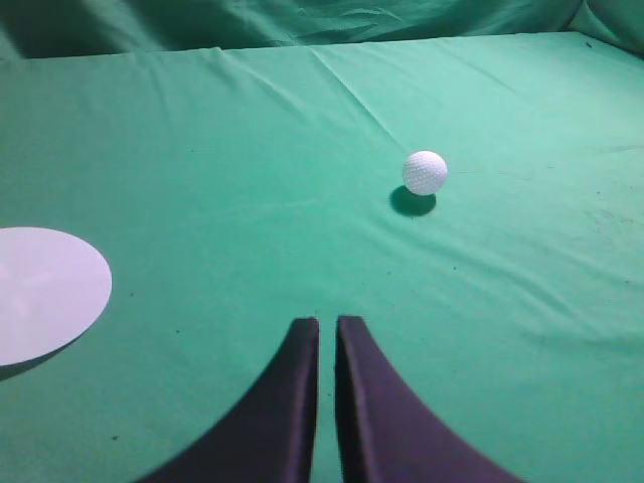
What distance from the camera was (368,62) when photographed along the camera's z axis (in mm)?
698

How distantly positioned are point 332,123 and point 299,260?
0.225m

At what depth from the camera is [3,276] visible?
0.324m

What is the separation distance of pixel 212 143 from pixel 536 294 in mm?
323

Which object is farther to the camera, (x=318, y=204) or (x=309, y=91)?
(x=309, y=91)

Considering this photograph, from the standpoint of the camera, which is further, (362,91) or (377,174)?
(362,91)

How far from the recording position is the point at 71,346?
0.980 ft

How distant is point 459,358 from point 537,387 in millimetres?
49

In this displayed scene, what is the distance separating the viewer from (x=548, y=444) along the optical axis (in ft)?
0.921

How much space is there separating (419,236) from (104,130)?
1.056 feet

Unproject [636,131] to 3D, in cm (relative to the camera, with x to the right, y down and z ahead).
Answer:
(37.8, -11.3, 60.1)

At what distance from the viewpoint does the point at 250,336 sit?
1.040ft

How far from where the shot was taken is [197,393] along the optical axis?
28.3cm

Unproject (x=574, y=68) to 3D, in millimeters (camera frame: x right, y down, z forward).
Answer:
(377, -234, 749)

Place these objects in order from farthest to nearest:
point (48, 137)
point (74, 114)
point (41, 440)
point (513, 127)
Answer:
point (513, 127) → point (74, 114) → point (48, 137) → point (41, 440)

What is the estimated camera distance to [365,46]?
74.7 centimetres

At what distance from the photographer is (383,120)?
568mm

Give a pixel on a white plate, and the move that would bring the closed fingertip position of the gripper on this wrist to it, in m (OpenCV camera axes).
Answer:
(45, 290), offset (-0.181, 0.010, 0.203)
